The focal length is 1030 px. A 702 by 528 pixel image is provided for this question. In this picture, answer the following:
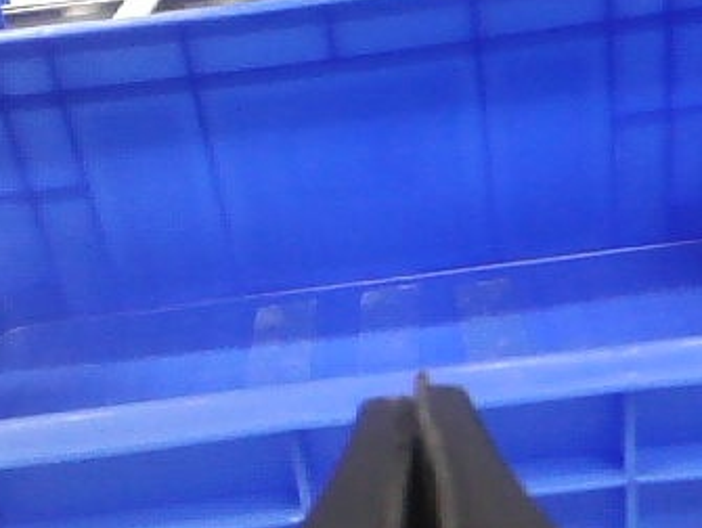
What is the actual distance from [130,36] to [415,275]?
19.0cm

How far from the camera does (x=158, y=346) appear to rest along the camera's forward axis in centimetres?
53.3

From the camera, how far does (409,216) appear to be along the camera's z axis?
53.4cm

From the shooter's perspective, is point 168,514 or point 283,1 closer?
point 168,514

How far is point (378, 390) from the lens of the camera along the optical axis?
21.3 centimetres

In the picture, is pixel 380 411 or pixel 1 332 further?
pixel 1 332

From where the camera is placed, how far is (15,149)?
51.6 cm

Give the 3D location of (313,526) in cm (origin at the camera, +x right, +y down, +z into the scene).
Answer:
(-0.3, 2.1, 8.7)

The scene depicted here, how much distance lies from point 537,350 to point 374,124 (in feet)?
0.446

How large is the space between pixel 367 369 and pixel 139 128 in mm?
163

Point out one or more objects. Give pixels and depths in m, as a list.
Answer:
- empty blue box [149,432]: 0.215 m

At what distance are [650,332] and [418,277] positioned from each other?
0.127 metres

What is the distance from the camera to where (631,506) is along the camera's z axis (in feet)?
0.727

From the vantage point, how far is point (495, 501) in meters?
0.089

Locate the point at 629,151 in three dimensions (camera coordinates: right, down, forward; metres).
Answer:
(0.142, -0.057, 0.518)

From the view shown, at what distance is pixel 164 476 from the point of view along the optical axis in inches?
8.80

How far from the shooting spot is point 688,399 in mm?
212
